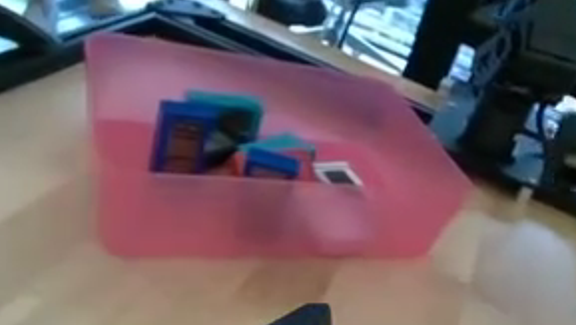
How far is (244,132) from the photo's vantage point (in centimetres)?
56.0

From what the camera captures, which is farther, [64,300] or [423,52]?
[423,52]

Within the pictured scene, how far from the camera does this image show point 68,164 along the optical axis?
1.600 feet

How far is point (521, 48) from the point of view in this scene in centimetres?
55.5

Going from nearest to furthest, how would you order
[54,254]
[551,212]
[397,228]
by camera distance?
[54,254] → [397,228] → [551,212]

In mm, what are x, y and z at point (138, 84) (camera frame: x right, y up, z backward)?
(-111, 59, -547)

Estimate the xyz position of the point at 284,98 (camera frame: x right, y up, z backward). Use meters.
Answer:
(0.000, 0.055, -0.589)

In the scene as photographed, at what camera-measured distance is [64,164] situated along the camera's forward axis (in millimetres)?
487

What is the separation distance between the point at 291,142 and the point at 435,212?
0.494 feet

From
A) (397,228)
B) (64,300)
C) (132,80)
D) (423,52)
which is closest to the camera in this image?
(64,300)

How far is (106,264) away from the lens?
0.41m

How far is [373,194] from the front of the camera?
43.4 centimetres

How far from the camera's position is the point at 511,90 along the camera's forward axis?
60.2 cm

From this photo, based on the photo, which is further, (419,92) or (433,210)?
(419,92)

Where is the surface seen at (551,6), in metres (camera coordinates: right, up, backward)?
(0.234, 0.141, -0.556)

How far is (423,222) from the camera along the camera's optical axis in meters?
0.47

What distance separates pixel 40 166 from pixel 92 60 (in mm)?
82

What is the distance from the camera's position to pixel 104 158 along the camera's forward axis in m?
0.38

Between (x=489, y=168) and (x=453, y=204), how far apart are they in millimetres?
183

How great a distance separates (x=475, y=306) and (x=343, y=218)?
11.9cm

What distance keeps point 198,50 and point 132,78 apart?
5.4 cm

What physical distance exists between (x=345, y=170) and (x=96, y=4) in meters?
2.45

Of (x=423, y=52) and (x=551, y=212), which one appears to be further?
(x=423, y=52)
